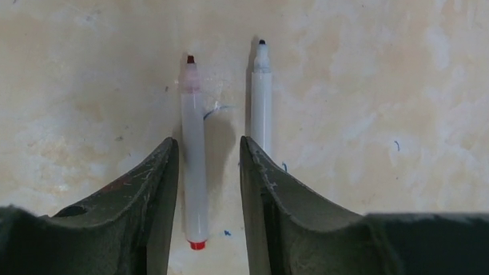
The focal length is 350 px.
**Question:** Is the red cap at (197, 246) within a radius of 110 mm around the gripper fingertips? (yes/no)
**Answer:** yes

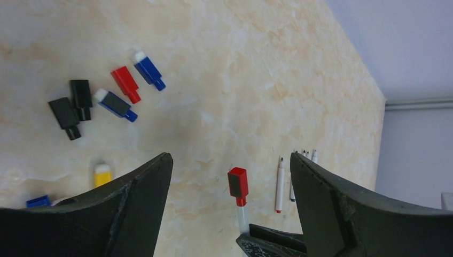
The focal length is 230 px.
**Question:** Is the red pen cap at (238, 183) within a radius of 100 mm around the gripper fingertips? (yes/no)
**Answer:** yes

